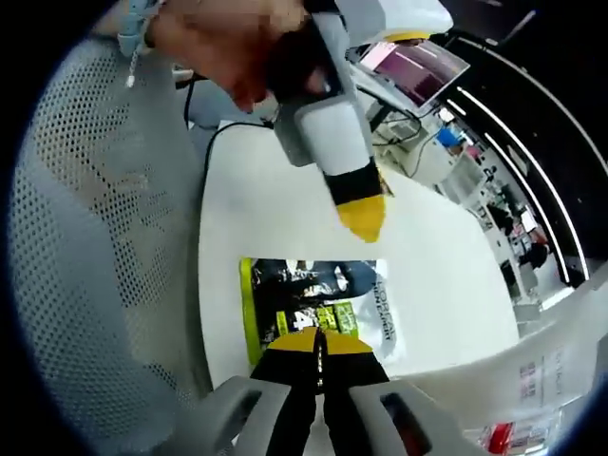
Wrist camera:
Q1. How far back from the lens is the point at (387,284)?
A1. Approximately 22cm.

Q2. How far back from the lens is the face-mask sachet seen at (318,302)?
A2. Approximately 17cm.

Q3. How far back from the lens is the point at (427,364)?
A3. Approximately 19cm.

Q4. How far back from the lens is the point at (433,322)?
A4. Approximately 23cm.

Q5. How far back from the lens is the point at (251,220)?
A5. Approximately 18cm.

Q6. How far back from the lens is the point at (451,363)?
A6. Approximately 21cm.

